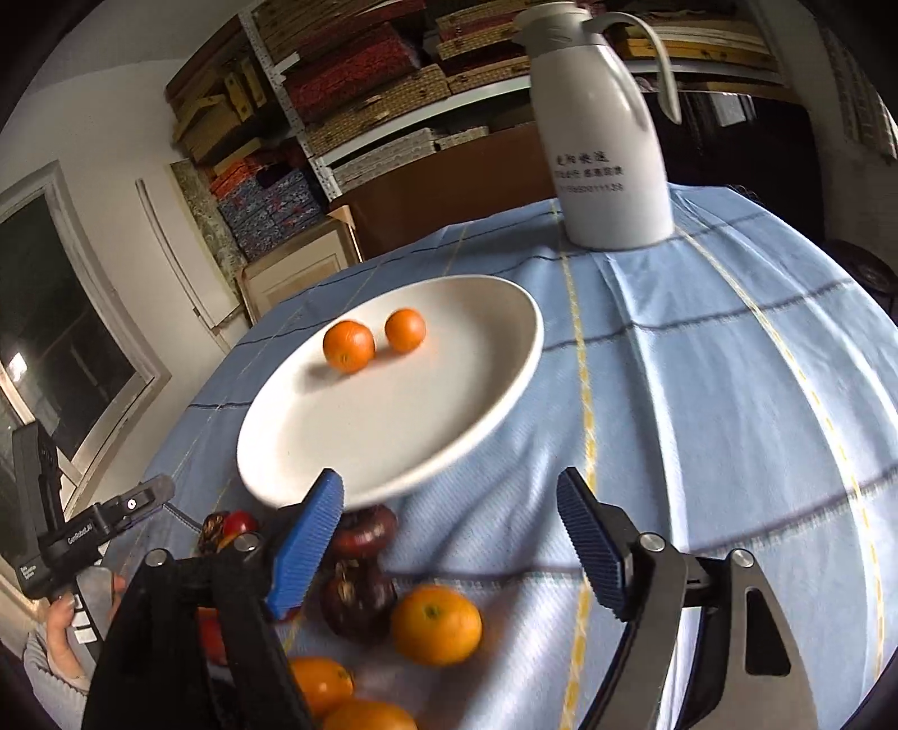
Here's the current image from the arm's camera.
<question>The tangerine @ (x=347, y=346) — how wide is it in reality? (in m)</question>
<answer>about 0.047 m</answer>
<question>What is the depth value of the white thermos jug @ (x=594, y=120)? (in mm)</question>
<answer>about 247 mm</answer>
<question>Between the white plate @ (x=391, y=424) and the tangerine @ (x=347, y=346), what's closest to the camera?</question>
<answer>the white plate</answer>
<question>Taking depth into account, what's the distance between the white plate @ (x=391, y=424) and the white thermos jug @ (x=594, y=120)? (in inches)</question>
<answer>about 13.4 in</answer>
